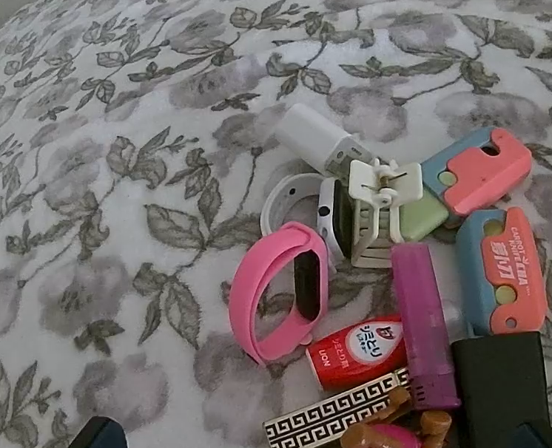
How far from the camera would you say the black charger near <499, 401> is, in cm?
16.0 cm
Depth check: is the red tube near <359, 353> in front of the pink wristband near <277, 309> from the camera's point of view? (Y/N)
Y
How much distance lies between pixel <37, 320> and the grey floral blanket near <37, 228>, point to point, in cm?
8.3 cm
What's the camera depth reading for the white watch near <327, 208>, in cm?
22.6 cm
The white clip near <377, 209> — depth, in cm?
21.7 cm
Depth reading at the purple stick near <425, 331>, in cm?
18.5 cm
Is the white plug near <311, 135> at less than 18 cm from the camera? (Y/N)
N
